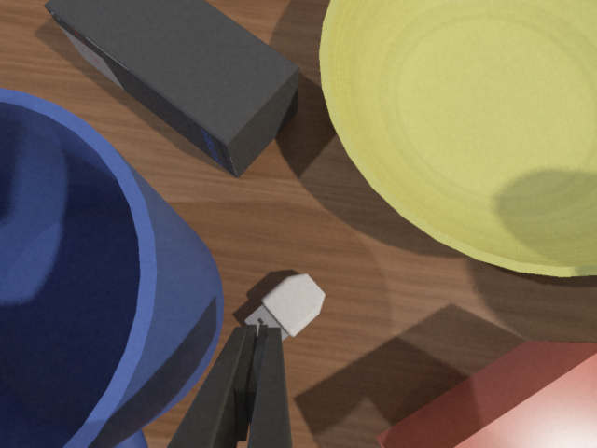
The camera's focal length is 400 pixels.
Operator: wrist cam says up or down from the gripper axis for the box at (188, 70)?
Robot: Looks like up.
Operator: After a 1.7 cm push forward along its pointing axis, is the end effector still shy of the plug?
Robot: yes
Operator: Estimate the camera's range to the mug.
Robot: The mug sits about 14.7 cm away.
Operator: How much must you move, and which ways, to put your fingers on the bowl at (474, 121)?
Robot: That's 8.3 cm right, 5.3 cm up and 8.0 cm forward.
